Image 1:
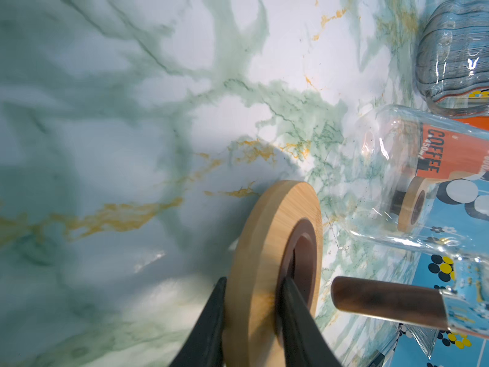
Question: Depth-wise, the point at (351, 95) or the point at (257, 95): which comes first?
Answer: point at (257, 95)

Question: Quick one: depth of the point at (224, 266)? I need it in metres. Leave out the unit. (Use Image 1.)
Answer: 0.121

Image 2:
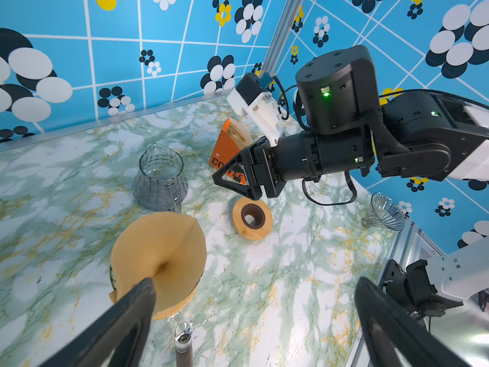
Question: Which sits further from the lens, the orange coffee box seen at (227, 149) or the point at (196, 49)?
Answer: point at (196, 49)

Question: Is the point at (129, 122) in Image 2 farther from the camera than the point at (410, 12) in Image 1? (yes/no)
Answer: yes

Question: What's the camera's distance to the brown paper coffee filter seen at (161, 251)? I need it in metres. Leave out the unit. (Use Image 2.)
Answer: 0.275

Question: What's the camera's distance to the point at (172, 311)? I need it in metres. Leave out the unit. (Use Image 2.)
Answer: 0.217

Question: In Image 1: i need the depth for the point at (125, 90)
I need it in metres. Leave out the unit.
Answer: 0.071

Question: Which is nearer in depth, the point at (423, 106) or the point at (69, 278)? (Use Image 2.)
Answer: point at (423, 106)

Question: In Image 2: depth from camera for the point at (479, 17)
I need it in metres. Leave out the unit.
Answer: 0.414

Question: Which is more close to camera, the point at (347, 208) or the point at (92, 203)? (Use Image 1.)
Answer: point at (92, 203)

